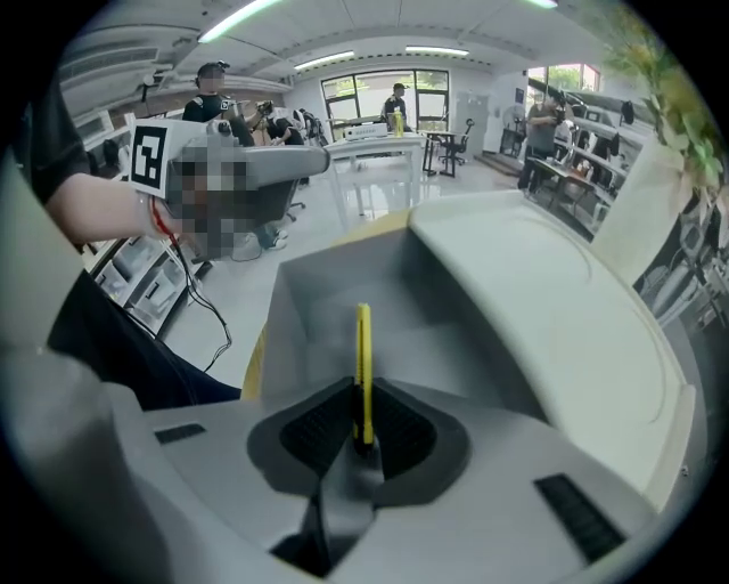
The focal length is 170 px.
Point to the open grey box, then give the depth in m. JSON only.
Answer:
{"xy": [332, 291], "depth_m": 0.171}

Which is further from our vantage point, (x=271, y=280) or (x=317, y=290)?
(x=271, y=280)

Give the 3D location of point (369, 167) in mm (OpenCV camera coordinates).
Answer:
(18, -945, 1126)

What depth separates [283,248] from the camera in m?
1.737

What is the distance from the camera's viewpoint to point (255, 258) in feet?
5.594

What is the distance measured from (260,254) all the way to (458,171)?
3908mm

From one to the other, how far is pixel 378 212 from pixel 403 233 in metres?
2.017

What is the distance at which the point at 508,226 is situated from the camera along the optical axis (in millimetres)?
114

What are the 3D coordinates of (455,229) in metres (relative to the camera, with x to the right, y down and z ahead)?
(0.069, -0.048, 0.121)

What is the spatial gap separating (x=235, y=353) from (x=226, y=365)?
126 mm

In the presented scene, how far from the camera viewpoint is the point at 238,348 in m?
1.092

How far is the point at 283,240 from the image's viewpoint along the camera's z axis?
1793 millimetres

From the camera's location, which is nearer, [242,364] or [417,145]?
[417,145]

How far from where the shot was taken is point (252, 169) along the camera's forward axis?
10.9cm

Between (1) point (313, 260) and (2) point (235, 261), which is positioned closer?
(1) point (313, 260)

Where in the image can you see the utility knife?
[362,355]

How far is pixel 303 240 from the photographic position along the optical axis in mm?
1769

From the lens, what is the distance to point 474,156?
3.494m

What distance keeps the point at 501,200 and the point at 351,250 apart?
0.152 m
